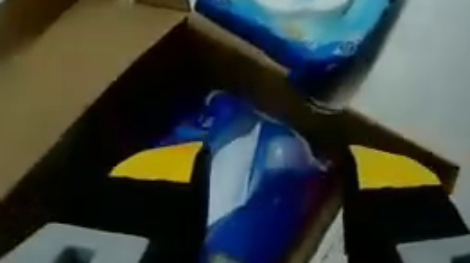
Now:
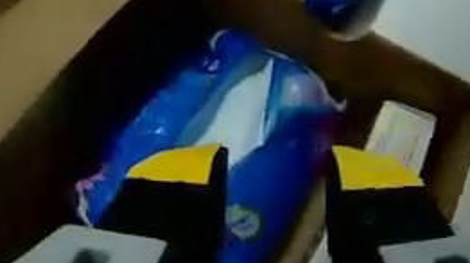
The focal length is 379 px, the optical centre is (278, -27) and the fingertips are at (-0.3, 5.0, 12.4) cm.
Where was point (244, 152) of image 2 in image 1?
[228, 209]
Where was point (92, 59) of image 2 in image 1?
[94, 119]
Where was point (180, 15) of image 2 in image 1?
[178, 72]
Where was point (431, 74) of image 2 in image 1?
[405, 149]
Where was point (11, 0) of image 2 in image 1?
[23, 43]
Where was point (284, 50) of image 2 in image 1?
[272, 114]
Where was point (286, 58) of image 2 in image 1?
[273, 121]
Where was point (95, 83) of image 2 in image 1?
[98, 138]
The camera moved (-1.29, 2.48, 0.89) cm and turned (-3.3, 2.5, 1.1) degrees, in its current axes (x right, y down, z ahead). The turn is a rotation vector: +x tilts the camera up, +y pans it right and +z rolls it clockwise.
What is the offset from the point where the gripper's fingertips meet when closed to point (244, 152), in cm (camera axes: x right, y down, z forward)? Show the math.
Match in image 1: (228, 209)
Lens distortion: too large to triangulate
Depth by eye ~ 14.2 cm
Right of the camera ~ -1.4 cm
Down from the camera ~ 7.3 cm
From the fingertips = (right, down, depth) - fingertips = (-1.4, 7.3, 14.2) - (-0.3, 5.0, 12.4) = (-1.1, 2.3, 1.8) cm
Between the fingers? no
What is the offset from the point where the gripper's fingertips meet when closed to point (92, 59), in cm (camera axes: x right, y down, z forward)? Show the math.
Match in image 1: (94, 119)
Lens distortion: too large to triangulate
Depth by eye ~ 14.3 cm
Right of the camera ~ -7.8 cm
Down from the camera ~ 3.6 cm
From the fingertips = (right, down, depth) - fingertips = (-7.8, 3.6, 14.3) - (-0.3, 5.0, 12.4) = (-7.5, -1.4, 1.9) cm
Between the fingers? no
